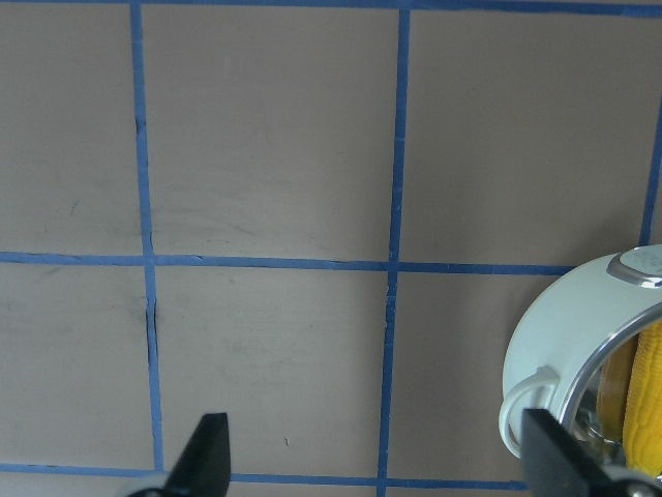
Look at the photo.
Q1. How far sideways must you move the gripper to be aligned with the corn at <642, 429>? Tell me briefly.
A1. Estimate: 253 mm right.

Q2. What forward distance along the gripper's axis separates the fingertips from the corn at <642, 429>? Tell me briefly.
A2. 237 mm along the approach axis.

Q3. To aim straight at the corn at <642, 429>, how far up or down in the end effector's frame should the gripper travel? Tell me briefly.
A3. Nudge it 122 mm down.

